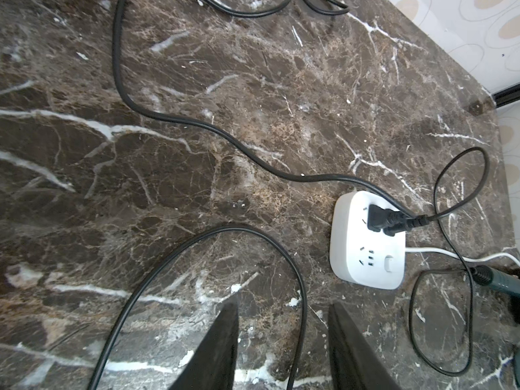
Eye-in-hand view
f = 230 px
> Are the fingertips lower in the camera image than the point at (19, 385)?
no
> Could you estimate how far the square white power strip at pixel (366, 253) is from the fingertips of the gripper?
177 millimetres
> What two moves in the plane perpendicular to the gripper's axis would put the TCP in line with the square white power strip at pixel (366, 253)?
right: 92 millimetres, down: 83 millimetres
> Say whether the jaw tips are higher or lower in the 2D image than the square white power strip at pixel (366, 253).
lower
